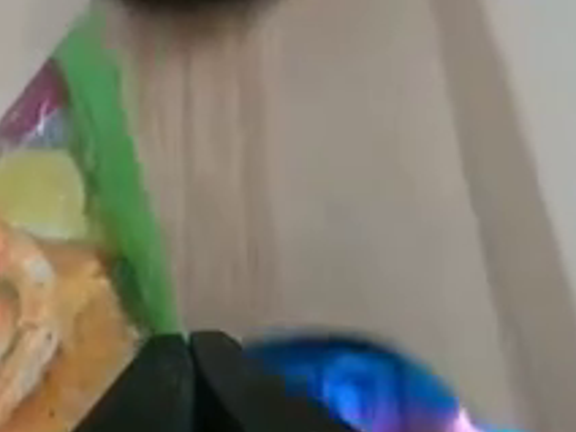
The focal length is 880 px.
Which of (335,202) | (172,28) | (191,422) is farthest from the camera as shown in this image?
(172,28)

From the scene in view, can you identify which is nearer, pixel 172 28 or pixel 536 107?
pixel 536 107

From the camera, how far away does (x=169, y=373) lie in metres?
0.090

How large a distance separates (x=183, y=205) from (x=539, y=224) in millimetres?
82

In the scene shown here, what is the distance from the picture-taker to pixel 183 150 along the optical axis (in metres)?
0.229

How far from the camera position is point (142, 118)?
0.235 meters

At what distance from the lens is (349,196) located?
0.713ft

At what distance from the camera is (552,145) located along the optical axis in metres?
0.218

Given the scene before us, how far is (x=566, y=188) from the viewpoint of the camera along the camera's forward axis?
0.213 metres

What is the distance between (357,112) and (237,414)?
6.06 inches

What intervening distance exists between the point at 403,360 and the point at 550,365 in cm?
3.3

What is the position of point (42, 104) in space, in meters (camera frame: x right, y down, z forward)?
(-0.040, -0.018, 0.140)

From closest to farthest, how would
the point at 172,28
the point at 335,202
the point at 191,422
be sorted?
the point at 191,422
the point at 335,202
the point at 172,28

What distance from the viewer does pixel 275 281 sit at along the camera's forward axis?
0.209 meters

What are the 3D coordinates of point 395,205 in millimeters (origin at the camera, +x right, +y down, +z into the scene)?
(24, -3, 215)

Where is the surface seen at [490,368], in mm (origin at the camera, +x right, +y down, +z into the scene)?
(41, 32, 196)

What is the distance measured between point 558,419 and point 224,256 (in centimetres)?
7.9

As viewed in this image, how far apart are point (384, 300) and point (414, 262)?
0.037 ft

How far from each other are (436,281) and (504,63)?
0.197ft

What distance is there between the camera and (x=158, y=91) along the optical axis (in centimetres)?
23.7

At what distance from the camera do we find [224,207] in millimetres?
220

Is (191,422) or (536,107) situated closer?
(191,422)
